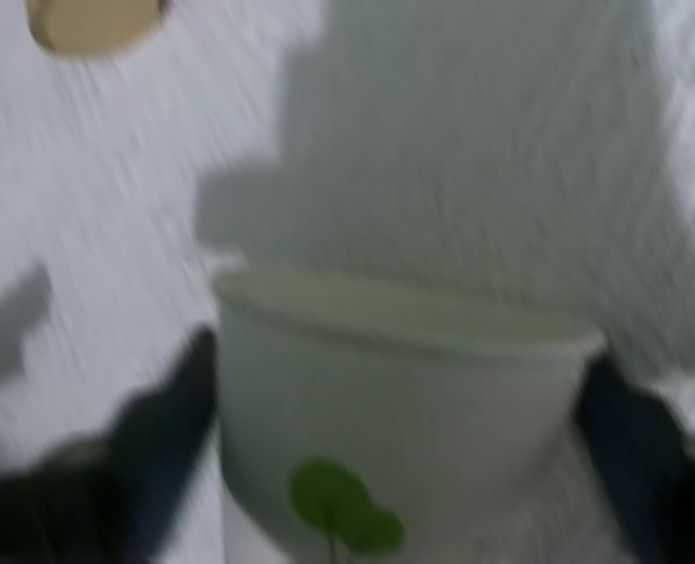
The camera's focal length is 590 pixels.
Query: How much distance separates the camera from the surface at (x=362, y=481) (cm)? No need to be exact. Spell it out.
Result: eight centimetres
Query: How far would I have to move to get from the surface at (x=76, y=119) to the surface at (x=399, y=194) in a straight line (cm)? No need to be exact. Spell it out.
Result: seventeen centimetres
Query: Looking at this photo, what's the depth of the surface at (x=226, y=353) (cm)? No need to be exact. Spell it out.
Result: nine centimetres
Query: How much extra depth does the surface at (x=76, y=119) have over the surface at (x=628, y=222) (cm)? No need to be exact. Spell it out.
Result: eleven centimetres
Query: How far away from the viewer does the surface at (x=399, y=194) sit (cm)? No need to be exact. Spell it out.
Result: sixteen centimetres
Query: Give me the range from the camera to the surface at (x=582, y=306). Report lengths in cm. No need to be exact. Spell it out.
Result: thirteen centimetres
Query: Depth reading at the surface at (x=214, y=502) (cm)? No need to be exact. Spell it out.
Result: eighteen centimetres
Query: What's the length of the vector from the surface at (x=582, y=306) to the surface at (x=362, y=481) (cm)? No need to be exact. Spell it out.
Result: eight centimetres
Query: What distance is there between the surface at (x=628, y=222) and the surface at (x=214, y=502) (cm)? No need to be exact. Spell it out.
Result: fifteen centimetres
